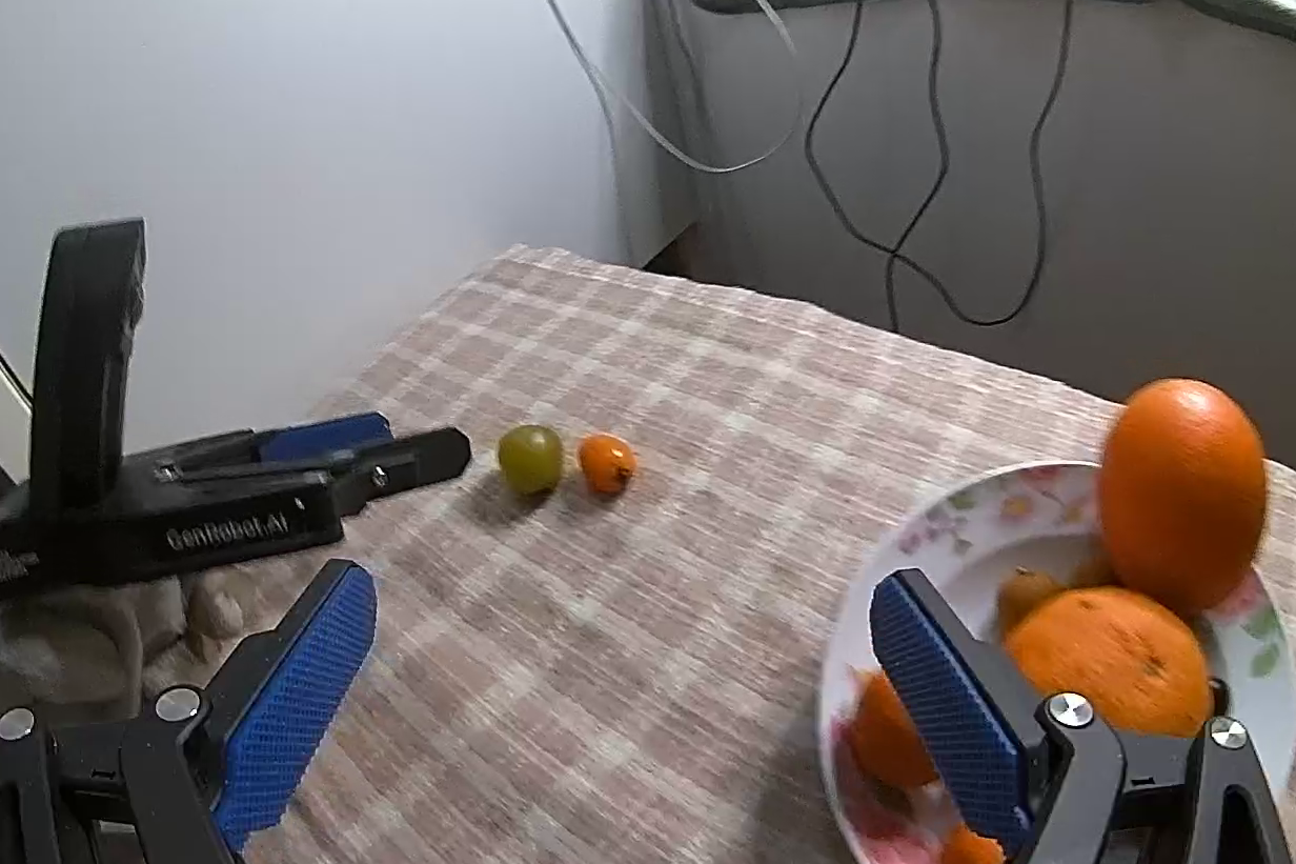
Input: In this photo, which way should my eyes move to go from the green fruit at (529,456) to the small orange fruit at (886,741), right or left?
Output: right
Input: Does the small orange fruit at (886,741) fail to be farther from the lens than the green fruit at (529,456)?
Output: yes
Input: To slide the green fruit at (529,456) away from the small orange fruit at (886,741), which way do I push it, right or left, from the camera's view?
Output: left
